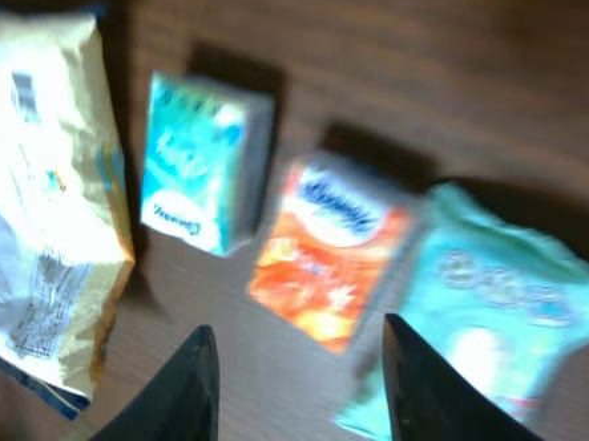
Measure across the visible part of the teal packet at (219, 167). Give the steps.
Actual size ≈ 5.4 cm
Edge pixels: (145, 159), (264, 173)
Size in the image = √((264 − 145)² + (173 − 159)²) = 120 px
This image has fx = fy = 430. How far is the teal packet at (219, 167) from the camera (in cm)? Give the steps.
Distance from the camera = focal length × actual size / size in the image = 430 × 5.4 / 120 = 19.4 cm
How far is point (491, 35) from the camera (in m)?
0.155
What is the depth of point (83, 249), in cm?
24.3
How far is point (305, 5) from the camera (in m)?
0.179
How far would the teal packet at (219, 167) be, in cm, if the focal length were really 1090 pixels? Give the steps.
Distance from the camera = focal length × actual size / size in the image = 1090 × 5.4 / 120 = 49.0 cm
